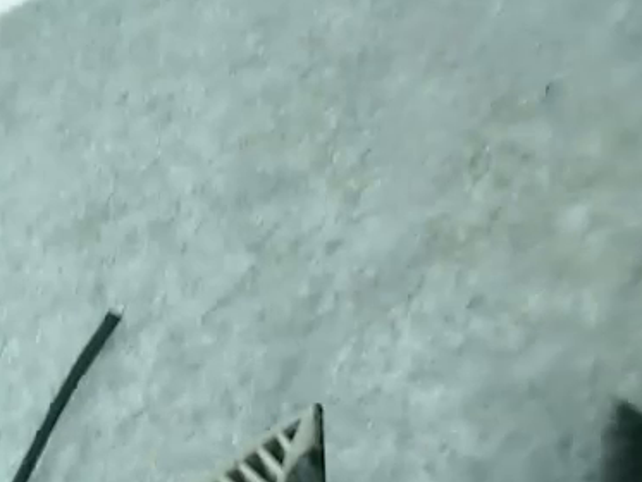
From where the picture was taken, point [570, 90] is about 23.6 centimetres away.
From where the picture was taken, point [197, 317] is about 26.2 centimetres away.
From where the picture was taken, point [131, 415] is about 25.2 centimetres away.
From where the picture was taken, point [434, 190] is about 24.1 centimetres away.
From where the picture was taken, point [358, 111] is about 27.8 centimetres away.
